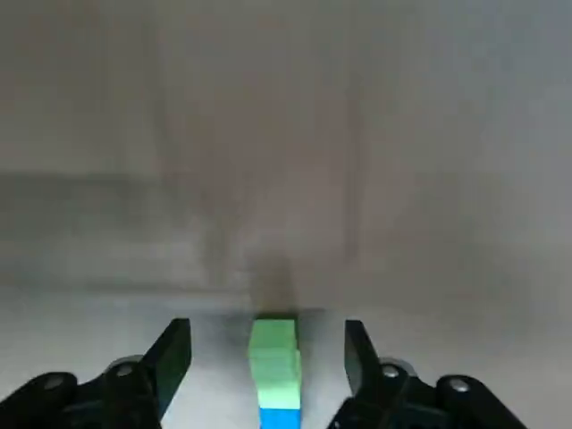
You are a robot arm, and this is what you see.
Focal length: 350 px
**Determine whether the gripper is lined up with the blue magnetic cube located at x=284, y=416 to a tolerance of 20 mm.**
No.

**how far forward must the claw go to be level with the blue magnetic cube located at x=284, y=416**
Approx. 8 mm.

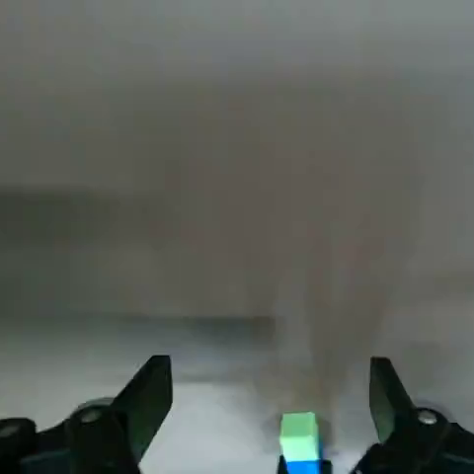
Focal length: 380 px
**Determine whether the gripper is lined up with the green magnetic cube located at x=298, y=427 to a tolerance of 30 mm.**
No.

**how far forward must the claw go to be level with the green magnetic cube located at x=298, y=427**
Approx. 31 mm.

